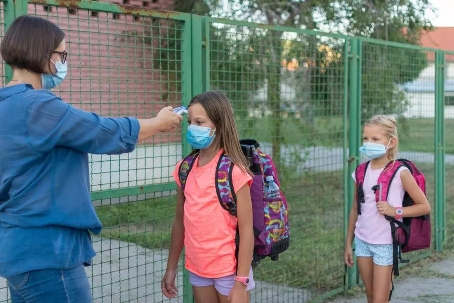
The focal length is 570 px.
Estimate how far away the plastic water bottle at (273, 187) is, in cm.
328.3
